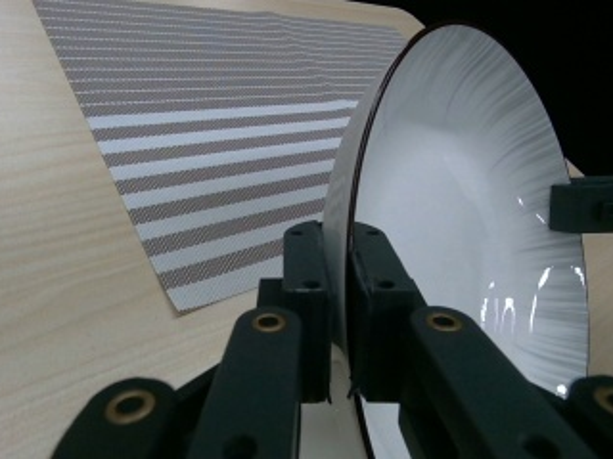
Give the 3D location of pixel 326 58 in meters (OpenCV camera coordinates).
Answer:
(0.022, -0.186, 0.452)

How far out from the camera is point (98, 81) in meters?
0.293

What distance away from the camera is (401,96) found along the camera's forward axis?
0.159 meters

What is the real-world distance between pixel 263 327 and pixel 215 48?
36.6 centimetres

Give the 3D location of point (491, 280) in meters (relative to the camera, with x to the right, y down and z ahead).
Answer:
(0.087, 0.024, 0.197)

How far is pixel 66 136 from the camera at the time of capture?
0.828ft

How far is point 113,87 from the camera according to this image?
295 mm

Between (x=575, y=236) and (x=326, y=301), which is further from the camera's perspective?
(x=575, y=236)

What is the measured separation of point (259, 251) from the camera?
25.6 cm

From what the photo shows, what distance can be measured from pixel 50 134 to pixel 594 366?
41.1 centimetres

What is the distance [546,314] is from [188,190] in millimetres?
212

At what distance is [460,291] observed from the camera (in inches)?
7.34

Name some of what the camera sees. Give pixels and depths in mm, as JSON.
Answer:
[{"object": "plate", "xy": [470, 220], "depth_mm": 193}]

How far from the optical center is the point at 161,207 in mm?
248

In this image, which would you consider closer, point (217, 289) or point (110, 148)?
point (217, 289)

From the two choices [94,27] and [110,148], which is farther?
[94,27]

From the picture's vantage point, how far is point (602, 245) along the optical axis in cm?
43.3

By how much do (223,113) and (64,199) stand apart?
0.461ft
